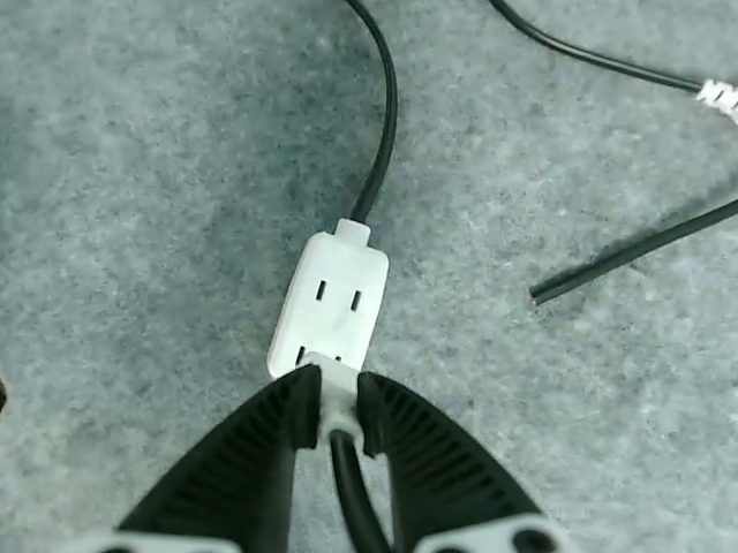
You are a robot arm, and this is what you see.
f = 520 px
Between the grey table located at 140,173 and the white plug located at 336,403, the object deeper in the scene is the grey table.
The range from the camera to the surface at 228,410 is 18 centimeters.
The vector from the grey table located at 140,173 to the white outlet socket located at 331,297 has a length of 8 centimeters.
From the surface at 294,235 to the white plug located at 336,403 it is 8 centimeters.
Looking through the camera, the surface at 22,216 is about 18 centimeters away.
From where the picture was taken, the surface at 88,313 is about 18 centimeters away.
